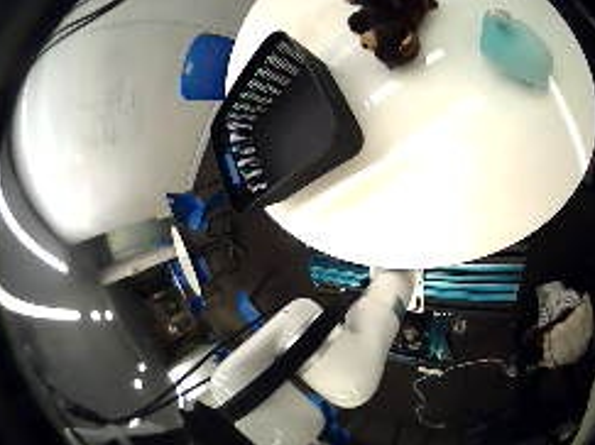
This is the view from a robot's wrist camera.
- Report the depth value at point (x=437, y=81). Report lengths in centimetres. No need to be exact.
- 20 cm
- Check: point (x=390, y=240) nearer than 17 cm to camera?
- no
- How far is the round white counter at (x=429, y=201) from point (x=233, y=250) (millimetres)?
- 2885 mm
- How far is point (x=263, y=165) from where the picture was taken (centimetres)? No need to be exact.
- 56 cm
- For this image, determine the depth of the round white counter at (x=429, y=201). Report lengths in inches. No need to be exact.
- 11 in
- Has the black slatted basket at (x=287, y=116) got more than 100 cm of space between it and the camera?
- no
